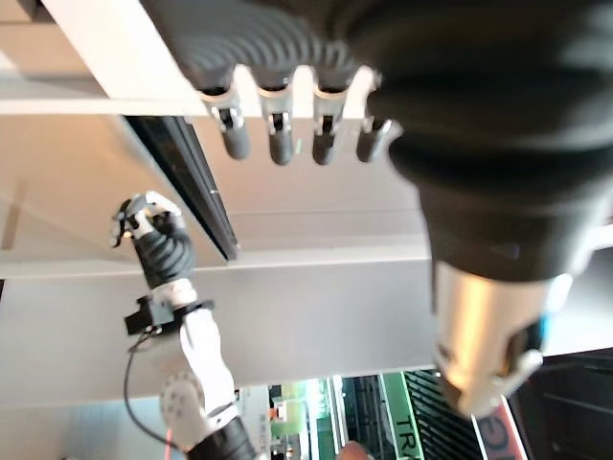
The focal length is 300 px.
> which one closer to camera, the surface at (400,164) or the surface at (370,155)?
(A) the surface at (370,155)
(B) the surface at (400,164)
B
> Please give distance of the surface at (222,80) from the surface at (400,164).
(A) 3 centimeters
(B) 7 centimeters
B
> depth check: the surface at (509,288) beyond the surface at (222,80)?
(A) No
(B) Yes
A
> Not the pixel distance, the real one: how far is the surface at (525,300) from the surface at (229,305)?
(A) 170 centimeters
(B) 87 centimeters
B
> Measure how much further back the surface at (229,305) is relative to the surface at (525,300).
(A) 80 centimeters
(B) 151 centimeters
A
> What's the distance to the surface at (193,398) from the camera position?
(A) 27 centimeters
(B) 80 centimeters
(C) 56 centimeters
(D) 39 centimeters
A
